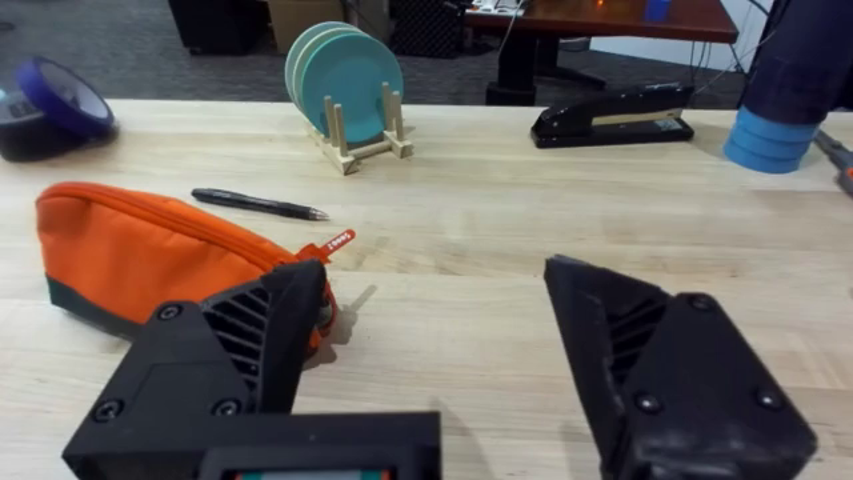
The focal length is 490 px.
- How wide is the black stapler at (632,115) from the gripper's point of view? In cm, please. Write numbers in words.
- six centimetres
- Which is closest to the camera between the bag at (137,252) and the tape roll at (72,106)?
- the bag
- real length of the black stapler at (632,115)? In cm, please. Write numbers in words.
- sixteen centimetres
- What's the depth to the black stapler at (632,115)? In cm, please. Write numbers in words.
- fifty-four centimetres
